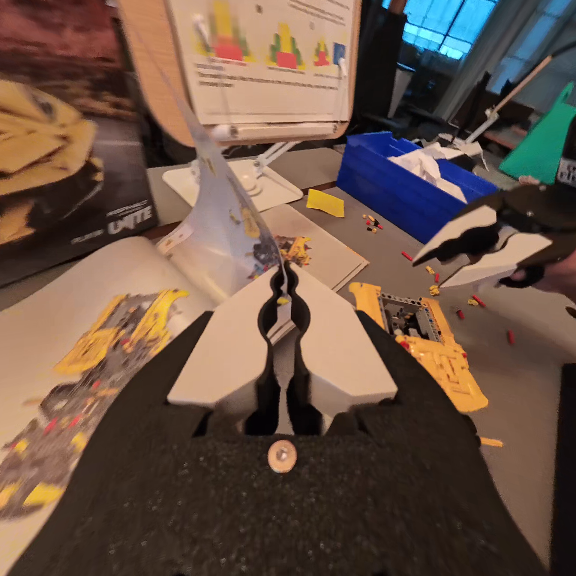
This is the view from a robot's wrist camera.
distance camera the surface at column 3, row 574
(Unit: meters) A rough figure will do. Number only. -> 0.13
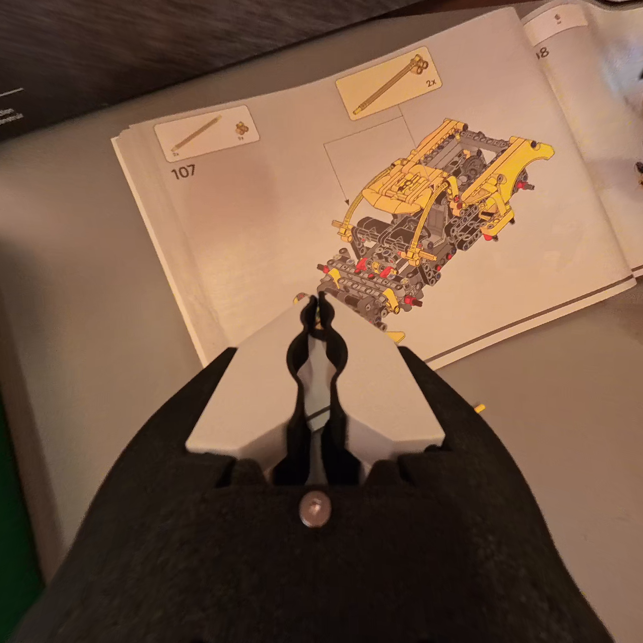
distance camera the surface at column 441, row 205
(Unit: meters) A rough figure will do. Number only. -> 0.17
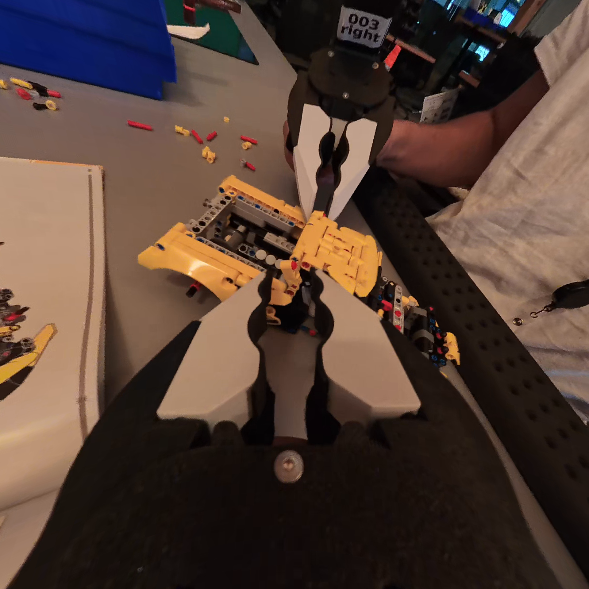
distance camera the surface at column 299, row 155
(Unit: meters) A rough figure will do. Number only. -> 0.20
